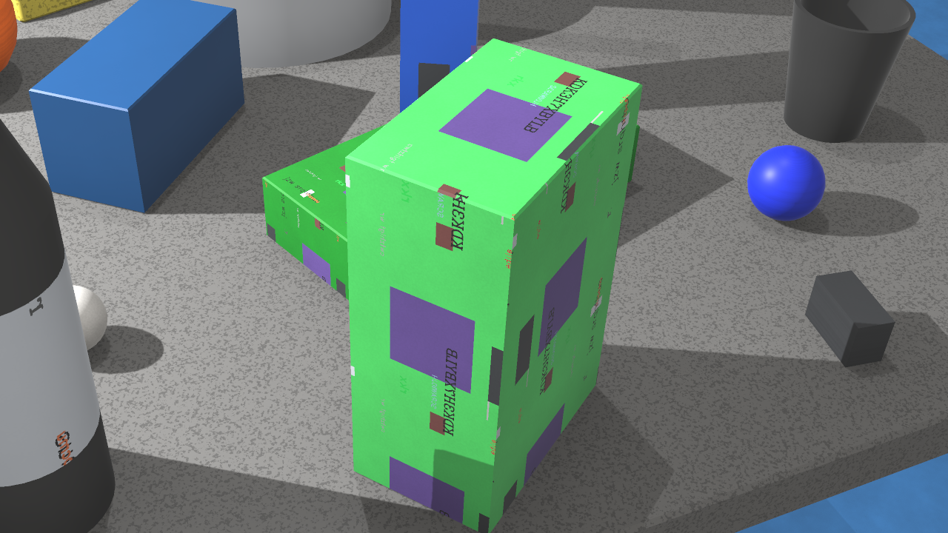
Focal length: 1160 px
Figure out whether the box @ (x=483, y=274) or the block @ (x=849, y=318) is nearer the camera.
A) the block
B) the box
B
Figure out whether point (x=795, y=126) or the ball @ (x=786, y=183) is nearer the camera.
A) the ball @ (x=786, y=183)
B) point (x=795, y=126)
A
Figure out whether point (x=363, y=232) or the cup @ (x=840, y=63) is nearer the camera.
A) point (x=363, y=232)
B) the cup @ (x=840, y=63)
A
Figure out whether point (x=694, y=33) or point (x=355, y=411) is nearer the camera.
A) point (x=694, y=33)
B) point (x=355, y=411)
B
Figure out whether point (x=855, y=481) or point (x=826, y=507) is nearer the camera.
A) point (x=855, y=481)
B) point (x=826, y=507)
A
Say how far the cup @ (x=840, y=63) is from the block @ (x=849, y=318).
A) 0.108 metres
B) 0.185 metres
B
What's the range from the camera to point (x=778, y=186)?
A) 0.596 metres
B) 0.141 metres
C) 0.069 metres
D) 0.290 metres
A
